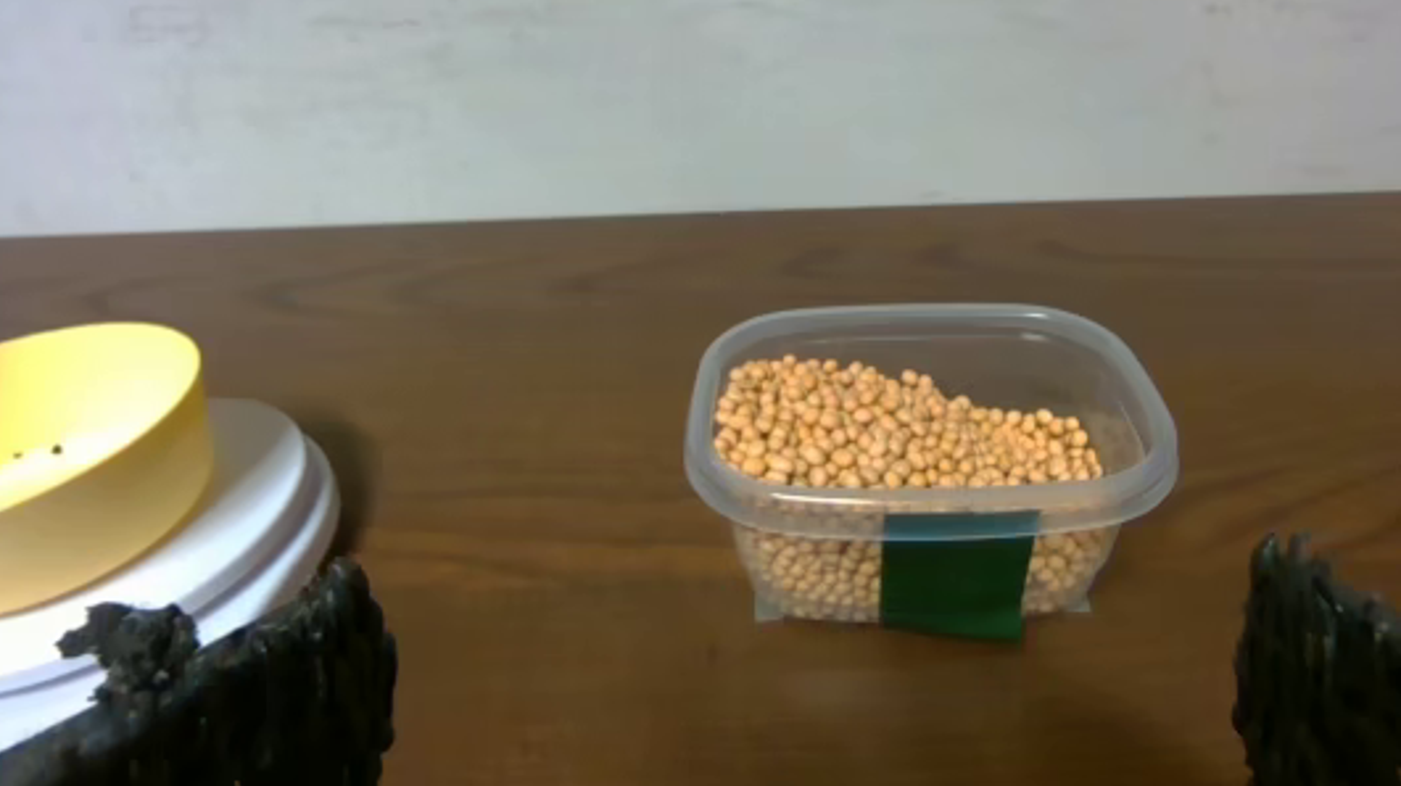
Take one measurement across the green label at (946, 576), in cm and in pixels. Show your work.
Physical span: about 4.4 cm
Edges: (882, 576), (1025, 576)
Apparent span = 1025 - 882 = 143 px
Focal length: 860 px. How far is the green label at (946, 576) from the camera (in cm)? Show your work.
Depth = focal length * physical span / apparent span = 860 * 4.4 / 143 = 26.5 cm
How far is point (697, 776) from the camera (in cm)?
25.4
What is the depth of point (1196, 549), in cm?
32.4
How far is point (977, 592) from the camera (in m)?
0.273
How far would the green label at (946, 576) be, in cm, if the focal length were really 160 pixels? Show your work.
Depth = focal length * physical span / apparent span = 160 * 4.4 / 143 = 4.9 cm
